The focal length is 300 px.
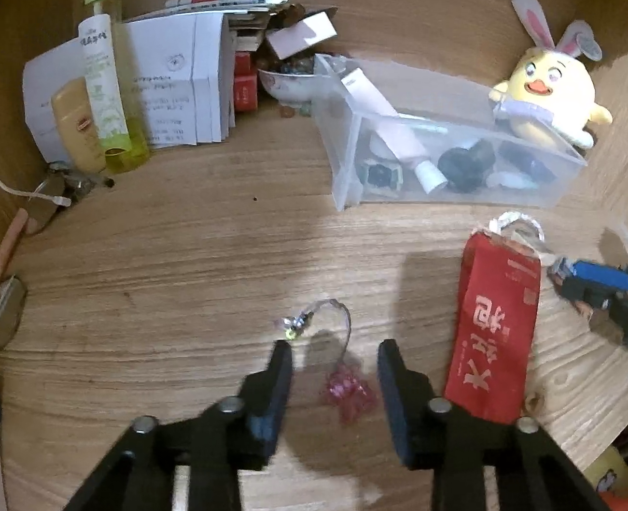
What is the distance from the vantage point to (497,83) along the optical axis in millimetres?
381

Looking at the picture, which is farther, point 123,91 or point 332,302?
point 123,91

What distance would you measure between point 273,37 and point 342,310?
29.4cm

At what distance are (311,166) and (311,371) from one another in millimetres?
174

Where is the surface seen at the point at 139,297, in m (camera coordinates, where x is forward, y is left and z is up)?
(0.160, 0.108, -0.024)

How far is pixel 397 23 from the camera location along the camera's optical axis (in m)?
0.314

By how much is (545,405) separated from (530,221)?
0.159 meters

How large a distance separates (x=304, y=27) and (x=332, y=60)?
0.196 ft

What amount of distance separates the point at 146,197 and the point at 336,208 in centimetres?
15.9

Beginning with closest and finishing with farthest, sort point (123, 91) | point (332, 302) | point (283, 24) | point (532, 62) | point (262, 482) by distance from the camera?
point (262, 482), point (332, 302), point (123, 91), point (283, 24), point (532, 62)

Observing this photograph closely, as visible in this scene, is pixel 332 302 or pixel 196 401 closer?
pixel 196 401

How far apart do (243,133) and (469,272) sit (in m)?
0.250

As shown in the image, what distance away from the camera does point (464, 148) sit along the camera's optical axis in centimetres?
18.4

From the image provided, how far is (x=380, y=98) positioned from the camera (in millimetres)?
241

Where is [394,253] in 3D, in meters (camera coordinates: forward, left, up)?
(0.193, -0.053, 0.002)

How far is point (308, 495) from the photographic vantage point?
0.100 metres

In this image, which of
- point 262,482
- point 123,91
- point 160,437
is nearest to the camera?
point 160,437

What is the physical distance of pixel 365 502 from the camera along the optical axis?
9.7 centimetres

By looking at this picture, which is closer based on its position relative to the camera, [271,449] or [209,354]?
[271,449]

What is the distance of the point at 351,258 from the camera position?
18.8 cm

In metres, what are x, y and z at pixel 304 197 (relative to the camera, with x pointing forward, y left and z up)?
(0.224, 0.007, 0.045)

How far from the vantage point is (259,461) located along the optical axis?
0.062 metres

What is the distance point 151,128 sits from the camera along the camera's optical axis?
0.247 metres
